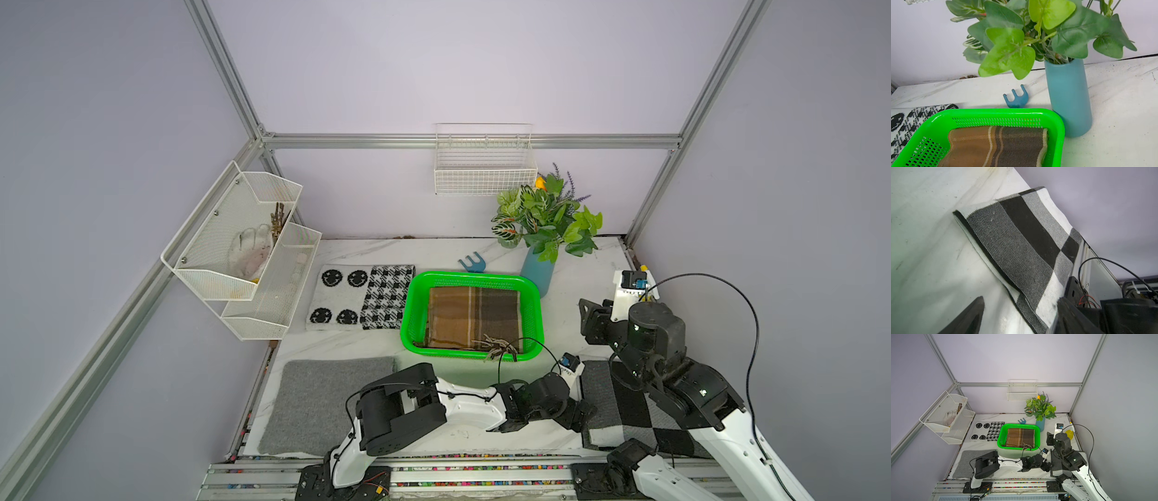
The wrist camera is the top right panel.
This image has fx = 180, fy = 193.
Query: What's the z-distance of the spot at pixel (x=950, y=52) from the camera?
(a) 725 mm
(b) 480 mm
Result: a
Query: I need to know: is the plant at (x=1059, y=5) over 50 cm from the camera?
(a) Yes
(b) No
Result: b
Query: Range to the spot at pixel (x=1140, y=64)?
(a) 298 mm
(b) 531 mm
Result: b
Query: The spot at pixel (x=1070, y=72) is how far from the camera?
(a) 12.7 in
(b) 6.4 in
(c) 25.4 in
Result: a
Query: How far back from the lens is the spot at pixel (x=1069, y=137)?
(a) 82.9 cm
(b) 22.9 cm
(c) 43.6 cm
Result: c
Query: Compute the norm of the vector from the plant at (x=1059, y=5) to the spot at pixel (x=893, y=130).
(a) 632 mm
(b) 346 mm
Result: a
